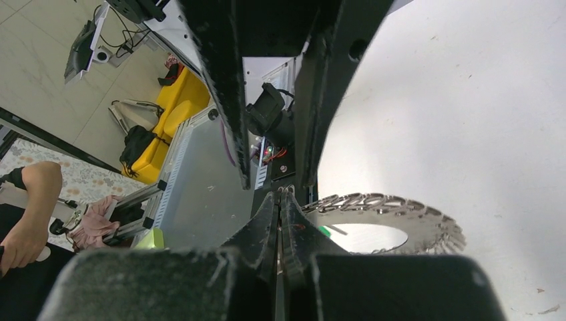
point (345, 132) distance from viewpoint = 53.4 centimeters
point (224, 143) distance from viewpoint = 78.0 centimeters
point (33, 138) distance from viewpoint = 214.2 centimeters
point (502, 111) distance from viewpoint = 37.7 centimeters
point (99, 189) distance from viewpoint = 226.6 centimeters
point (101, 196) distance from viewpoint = 225.9 centimeters
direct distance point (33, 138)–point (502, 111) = 279.6 centimeters
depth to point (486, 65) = 42.8 centimeters
